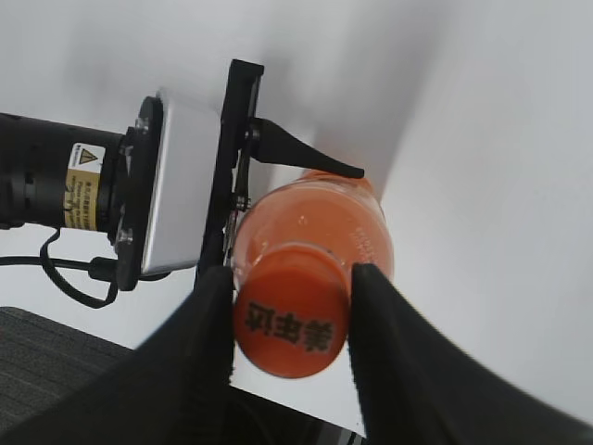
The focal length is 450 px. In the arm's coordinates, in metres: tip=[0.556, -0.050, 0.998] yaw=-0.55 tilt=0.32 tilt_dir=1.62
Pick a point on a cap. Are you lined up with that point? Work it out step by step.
Cap: pixel (291, 321)
Where the gripper would land: (294, 300)
Offset right in the picture ≈ 0.001 m
Offset up in the picture ≈ -0.001 m
Picture right, in the arm's axes = (cos(yaw), sin(yaw)) = (cos(-0.55), sin(-0.55)) = (0.853, -0.523)
Picture up, in the arm's axes = (-sin(yaw), cos(yaw)) = (0.523, 0.853)
Move = offset right × picture right + offset up × picture up = 0.001 × (0.853, -0.523) + (-0.001) × (0.523, 0.853) = (0.000, -0.001) m
Goal = tip + move = (0.556, -0.050) + (0.000, -0.001) = (0.556, -0.051) m
Distance to move = √(0.000² + (-0.001)²) = 0.001 m
Lined up (within 0.02 m)? 0.001 < 0.02, so yes
